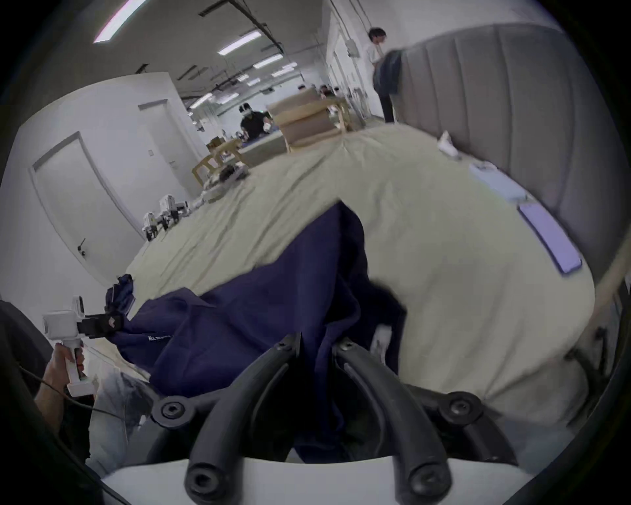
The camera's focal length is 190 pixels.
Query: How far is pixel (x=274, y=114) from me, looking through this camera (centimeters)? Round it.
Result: roughly 112 centimeters
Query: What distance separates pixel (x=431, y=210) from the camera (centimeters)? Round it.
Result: roughly 28 centimeters
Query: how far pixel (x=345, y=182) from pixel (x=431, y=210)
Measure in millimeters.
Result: roughly 234 millimeters
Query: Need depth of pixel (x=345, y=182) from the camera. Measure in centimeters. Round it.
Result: roughly 45 centimeters
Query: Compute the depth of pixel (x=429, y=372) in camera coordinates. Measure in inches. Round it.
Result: roughly 5 inches
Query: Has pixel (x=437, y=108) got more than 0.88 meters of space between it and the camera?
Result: no
